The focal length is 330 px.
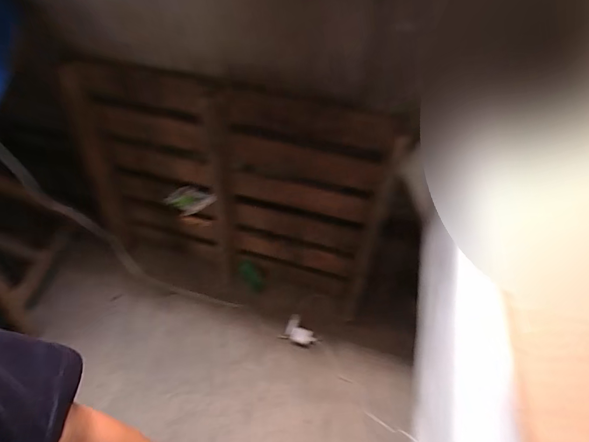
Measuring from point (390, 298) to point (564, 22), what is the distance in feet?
2.73

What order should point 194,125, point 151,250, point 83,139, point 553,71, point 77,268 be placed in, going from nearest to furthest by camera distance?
point 553,71
point 194,125
point 83,139
point 77,268
point 151,250

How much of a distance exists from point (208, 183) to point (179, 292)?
1.522 ft

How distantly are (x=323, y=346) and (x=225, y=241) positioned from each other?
1.686 feet

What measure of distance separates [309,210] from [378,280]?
34.0 cm

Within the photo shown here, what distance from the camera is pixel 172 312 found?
126.5cm

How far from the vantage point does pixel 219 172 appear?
1.07m

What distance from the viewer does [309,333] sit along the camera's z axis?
3.876 feet

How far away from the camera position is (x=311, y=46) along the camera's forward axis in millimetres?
853

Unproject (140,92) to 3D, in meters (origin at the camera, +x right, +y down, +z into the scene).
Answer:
(-0.439, -0.366, 0.953)

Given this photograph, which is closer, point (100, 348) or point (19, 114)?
point (19, 114)

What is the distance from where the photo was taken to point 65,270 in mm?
1187

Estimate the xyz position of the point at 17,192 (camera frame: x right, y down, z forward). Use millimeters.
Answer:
(-775, -79, 934)

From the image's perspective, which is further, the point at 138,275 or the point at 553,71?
the point at 138,275

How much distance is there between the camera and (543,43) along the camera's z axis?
73.1cm

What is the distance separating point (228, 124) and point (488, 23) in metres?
0.66

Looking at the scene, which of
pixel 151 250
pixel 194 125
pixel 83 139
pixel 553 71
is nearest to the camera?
pixel 553 71

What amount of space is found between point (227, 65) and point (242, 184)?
365 millimetres

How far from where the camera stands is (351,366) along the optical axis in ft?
3.72

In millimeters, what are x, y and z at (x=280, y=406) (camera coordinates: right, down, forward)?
(-44, 587, 1059)

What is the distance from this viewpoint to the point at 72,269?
3.919 ft

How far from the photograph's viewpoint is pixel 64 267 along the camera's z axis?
118.3 cm

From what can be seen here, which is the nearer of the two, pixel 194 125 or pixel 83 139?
pixel 194 125
